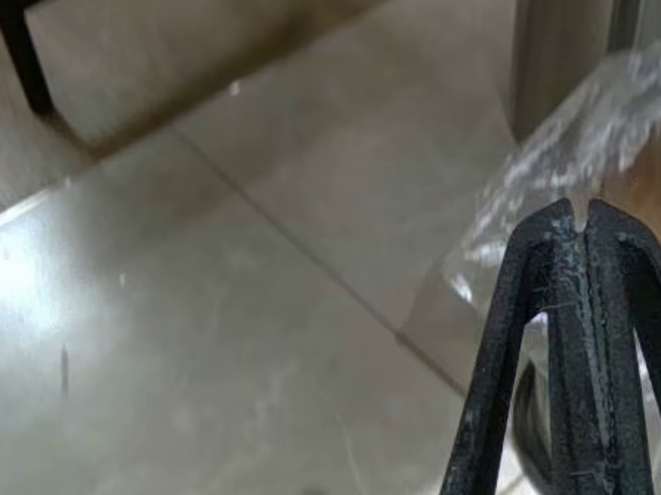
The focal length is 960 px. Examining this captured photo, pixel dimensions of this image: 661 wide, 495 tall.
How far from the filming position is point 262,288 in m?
1.02

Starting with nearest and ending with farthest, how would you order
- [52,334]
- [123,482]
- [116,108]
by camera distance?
[123,482] < [52,334] < [116,108]

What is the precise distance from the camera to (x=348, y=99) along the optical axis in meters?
1.20

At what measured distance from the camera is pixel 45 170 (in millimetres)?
1168

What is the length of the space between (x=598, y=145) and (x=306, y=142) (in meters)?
0.56

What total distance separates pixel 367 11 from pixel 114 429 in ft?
2.18

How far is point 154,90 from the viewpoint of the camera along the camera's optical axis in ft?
4.08

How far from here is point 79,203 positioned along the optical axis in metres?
1.12

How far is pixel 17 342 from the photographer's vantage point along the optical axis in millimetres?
1005

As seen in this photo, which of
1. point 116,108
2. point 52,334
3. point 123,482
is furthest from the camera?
point 116,108

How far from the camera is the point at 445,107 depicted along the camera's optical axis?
1.17 metres

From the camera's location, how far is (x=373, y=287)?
1005 millimetres

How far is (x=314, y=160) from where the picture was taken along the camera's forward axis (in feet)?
3.73

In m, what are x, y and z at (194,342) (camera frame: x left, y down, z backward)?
(0.129, 0.095, -0.984)

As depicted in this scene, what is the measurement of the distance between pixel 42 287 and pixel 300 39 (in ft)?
1.52

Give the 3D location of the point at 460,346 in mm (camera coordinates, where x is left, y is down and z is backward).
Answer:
(-130, 99, -950)

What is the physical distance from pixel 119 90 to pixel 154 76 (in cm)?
4.7

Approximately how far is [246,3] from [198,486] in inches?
28.07

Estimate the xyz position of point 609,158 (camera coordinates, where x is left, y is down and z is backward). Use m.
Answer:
(-0.198, -0.063, -0.666)

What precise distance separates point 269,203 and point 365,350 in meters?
0.23

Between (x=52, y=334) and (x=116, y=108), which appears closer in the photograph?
(x=52, y=334)
